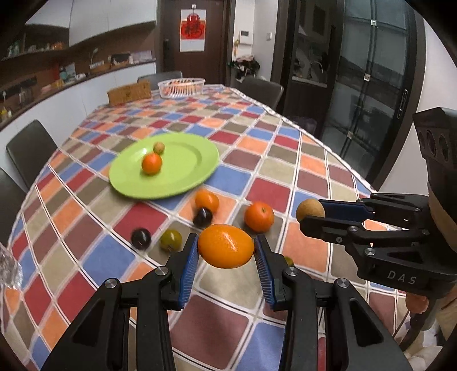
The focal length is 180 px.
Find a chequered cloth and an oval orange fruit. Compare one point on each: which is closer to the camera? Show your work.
Chequered cloth: at (232, 313), depth ≈ 15.3 cm
Oval orange fruit: at (224, 246), depth ≈ 10.2 cm
Depths: 10.2 < 15.3
Closer: oval orange fruit
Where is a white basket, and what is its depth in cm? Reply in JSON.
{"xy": [175, 88], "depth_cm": 71.1}
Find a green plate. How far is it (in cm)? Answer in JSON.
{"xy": [189, 156], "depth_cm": 34.8}
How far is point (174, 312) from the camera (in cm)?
14.9
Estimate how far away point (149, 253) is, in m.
0.20
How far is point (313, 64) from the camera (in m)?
2.01
